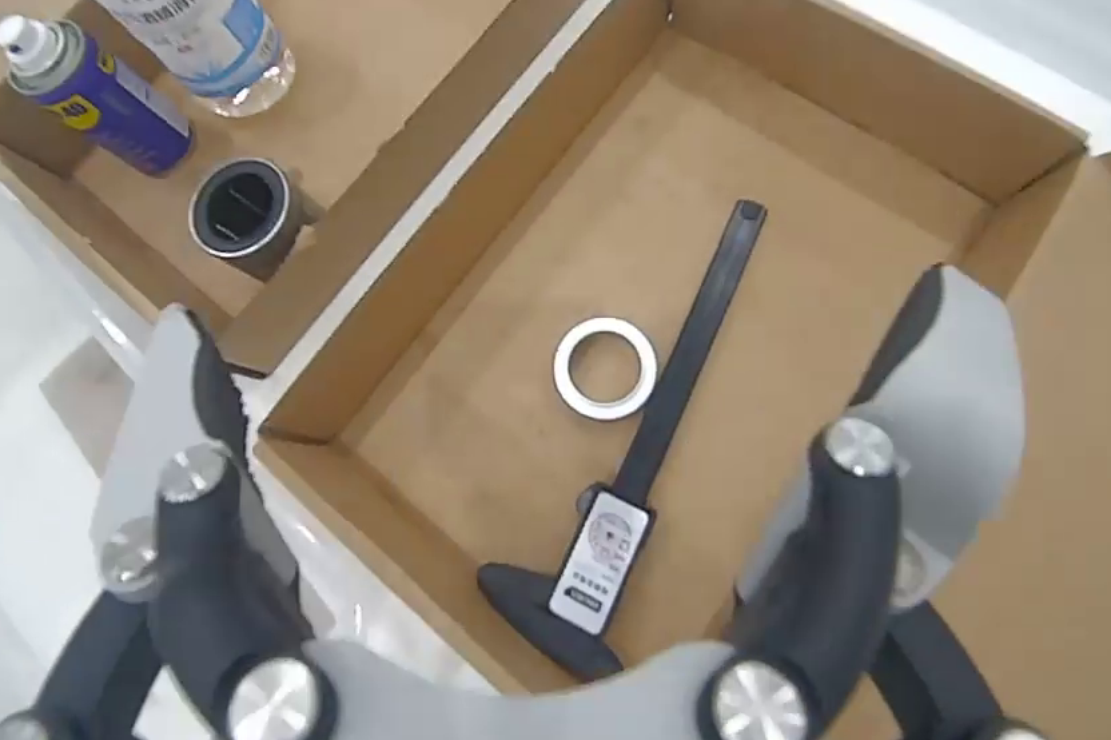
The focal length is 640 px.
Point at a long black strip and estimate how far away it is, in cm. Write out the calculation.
Position in the image: (664, 412)
Edges: (627, 498), (751, 201)
Apparent size = sqrt((751 - 627)**2 + (498 - 201)**2) = 322 px
True size ~ 16.1 cm
Distance = focal length * true size / apparent size = 640 * 16.1 / 322 = 32.0 cm
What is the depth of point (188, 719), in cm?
29.8
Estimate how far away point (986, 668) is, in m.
0.22
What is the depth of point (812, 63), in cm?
32.7
